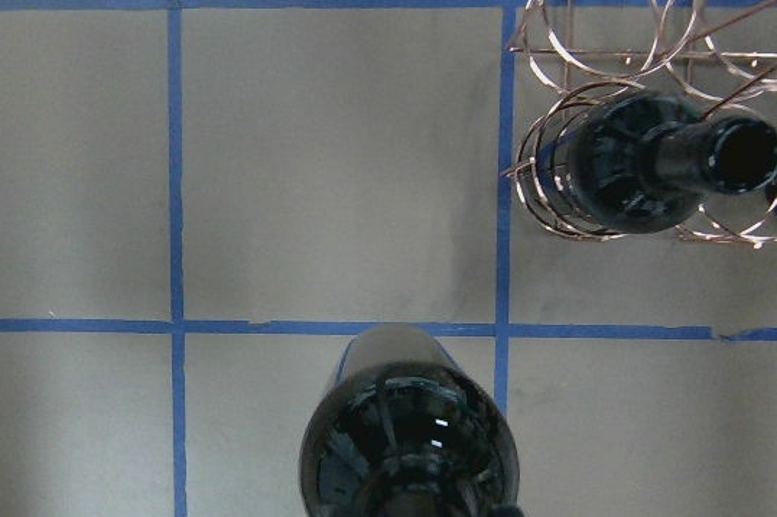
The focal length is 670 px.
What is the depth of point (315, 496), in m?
0.220
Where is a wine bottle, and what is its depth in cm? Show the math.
Position in the image: (643, 156)
Edges: (657, 231), (679, 98)
Apparent size = √((679 − 657)² + (231 − 98)²) = 135 px
Actual size ≈ 6.3 cm
Distance from the camera = focal length × actual size ÷ apparent size = 670 × 6.3 ÷ 135 = 31.3 cm
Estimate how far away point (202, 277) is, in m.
0.502
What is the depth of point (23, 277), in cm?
50.7
